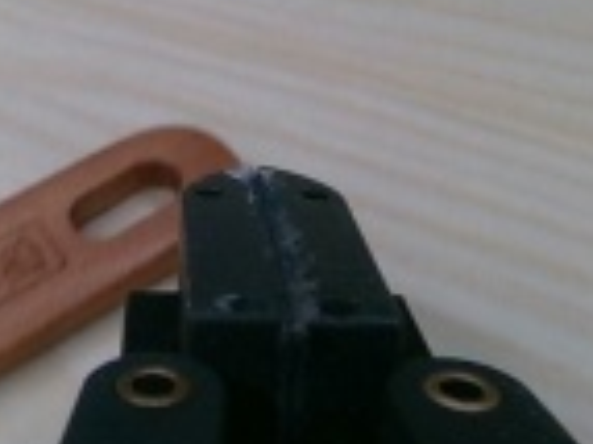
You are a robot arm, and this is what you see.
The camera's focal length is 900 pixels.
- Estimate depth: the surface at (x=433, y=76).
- around 17.8 centimetres
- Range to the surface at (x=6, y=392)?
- around 13.6 centimetres
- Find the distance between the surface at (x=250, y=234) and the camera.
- around 8.8 centimetres
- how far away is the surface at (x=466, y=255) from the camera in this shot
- around 15.7 centimetres
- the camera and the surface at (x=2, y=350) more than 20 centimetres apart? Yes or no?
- no
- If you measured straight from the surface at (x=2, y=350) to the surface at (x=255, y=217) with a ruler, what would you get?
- around 6.1 centimetres
